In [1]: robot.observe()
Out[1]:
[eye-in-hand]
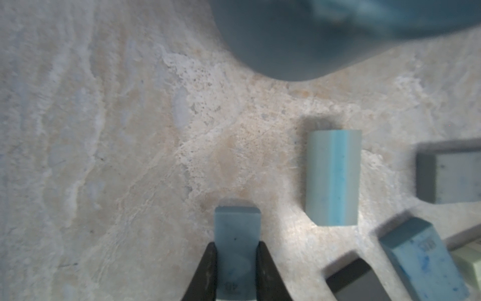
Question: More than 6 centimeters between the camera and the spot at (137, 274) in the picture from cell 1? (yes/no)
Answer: yes

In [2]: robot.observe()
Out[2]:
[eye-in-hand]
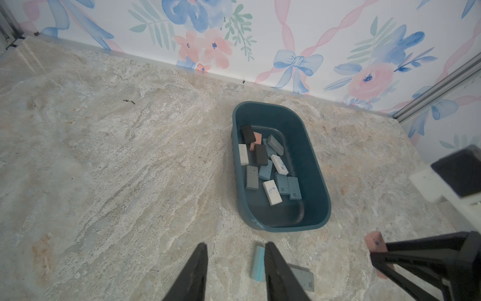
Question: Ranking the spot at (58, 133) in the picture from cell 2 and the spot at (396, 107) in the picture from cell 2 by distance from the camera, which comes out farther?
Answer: the spot at (396, 107) in the picture from cell 2

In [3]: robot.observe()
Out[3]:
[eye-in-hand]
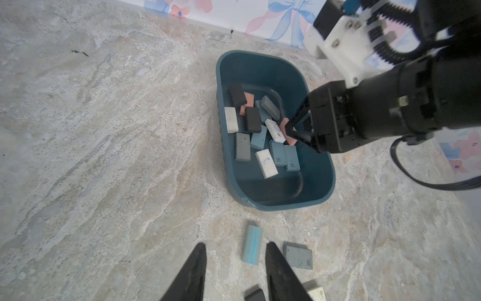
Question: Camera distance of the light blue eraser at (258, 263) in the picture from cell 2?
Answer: about 26.5 centimeters

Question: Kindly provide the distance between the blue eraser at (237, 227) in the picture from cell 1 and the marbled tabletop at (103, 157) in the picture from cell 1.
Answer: about 8.2 centimeters

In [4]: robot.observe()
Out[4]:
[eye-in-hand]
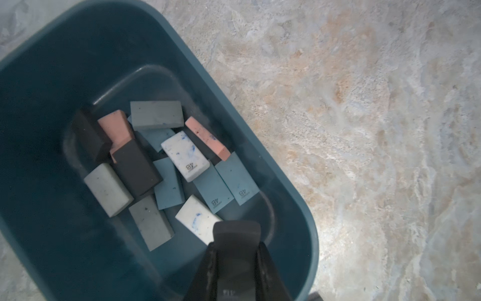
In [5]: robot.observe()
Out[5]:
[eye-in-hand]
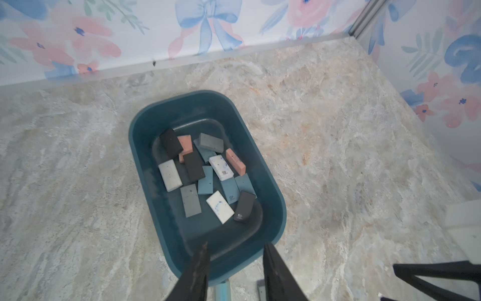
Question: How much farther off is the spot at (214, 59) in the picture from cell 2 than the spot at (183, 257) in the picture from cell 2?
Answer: about 21.3 centimeters

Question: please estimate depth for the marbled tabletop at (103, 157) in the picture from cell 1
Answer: about 9.4 centimeters

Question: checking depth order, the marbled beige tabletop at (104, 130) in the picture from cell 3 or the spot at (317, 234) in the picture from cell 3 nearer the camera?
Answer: the marbled beige tabletop at (104, 130) in the picture from cell 3

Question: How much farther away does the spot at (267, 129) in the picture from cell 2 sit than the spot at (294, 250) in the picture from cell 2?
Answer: about 11.4 centimeters

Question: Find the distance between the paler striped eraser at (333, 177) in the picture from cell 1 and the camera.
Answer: about 8.1 centimeters

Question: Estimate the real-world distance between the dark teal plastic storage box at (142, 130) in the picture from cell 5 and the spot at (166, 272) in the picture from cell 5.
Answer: about 19.6 centimeters

